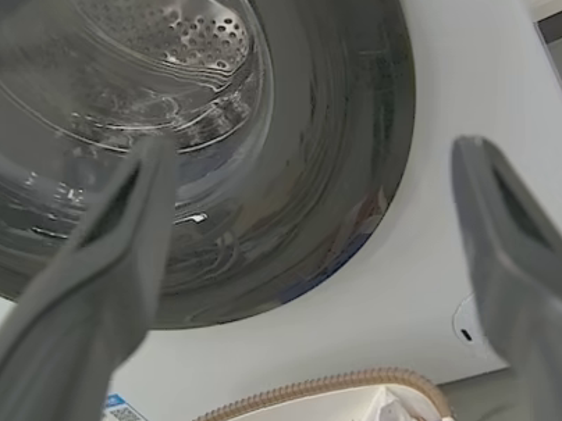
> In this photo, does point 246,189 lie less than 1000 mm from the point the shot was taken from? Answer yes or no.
yes
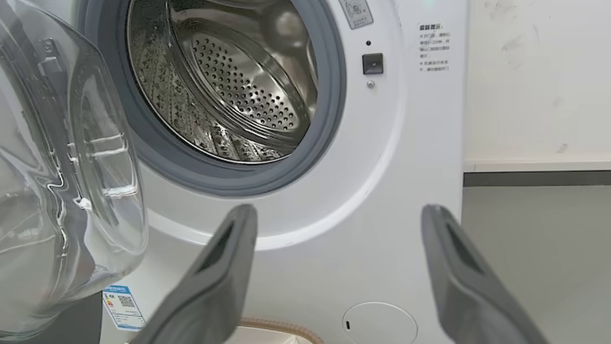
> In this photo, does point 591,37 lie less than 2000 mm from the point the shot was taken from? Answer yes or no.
yes
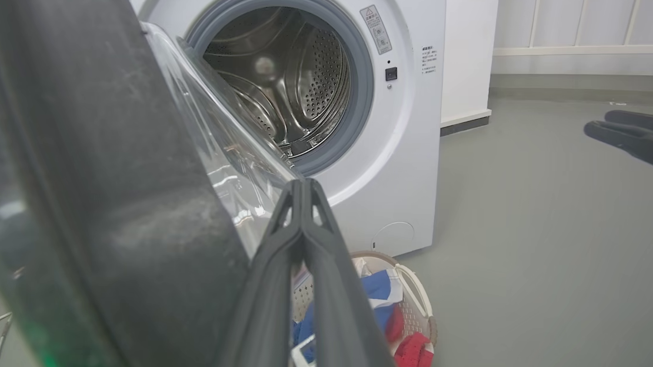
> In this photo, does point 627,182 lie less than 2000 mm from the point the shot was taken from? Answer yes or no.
yes
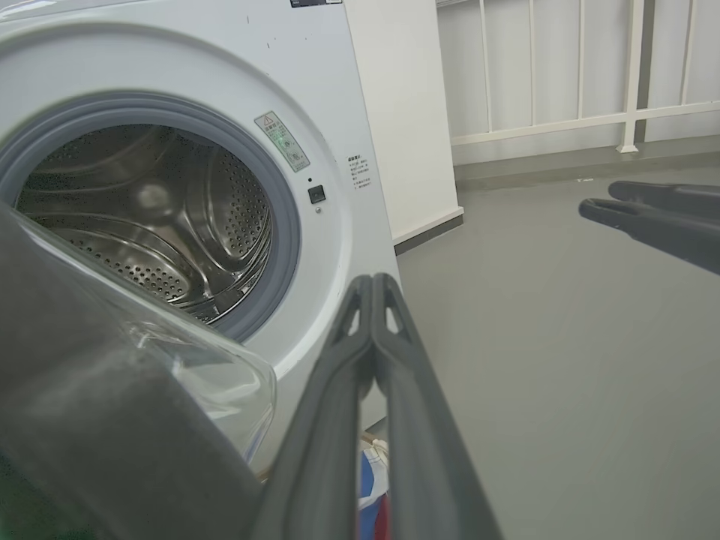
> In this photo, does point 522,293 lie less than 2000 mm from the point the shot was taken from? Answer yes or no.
yes
